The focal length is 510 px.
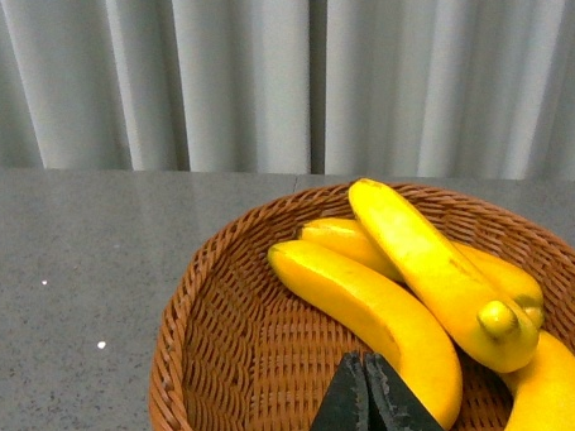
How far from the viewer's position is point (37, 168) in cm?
67.2

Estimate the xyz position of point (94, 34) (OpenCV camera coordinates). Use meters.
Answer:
(-0.233, -0.217, 0.629)

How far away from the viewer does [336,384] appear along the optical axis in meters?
0.084

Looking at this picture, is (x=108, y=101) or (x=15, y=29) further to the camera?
(x=108, y=101)

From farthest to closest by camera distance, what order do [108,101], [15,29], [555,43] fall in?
1. [108,101]
2. [15,29]
3. [555,43]

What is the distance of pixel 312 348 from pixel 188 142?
394 millimetres

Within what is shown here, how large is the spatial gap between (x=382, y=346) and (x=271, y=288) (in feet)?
0.356

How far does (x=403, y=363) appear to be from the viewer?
265mm

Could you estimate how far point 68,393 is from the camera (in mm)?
305

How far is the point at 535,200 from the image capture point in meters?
0.557

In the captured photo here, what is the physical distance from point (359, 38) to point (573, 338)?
1.338 feet

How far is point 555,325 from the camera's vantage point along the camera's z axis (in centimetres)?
30.5

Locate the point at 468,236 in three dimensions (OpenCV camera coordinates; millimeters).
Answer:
(143, 17, 392)

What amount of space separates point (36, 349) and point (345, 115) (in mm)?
419

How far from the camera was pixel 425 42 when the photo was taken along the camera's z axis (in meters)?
0.582

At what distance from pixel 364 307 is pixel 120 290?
20.5cm

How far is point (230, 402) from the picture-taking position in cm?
27.0

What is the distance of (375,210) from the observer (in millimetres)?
347

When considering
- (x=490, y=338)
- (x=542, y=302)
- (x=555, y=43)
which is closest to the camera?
(x=490, y=338)

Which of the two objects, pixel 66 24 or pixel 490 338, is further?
pixel 66 24

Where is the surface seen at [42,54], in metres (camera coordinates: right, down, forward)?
(-0.289, -0.189, 0.615)

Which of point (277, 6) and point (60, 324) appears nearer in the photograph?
point (60, 324)

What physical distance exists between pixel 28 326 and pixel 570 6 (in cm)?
59.8
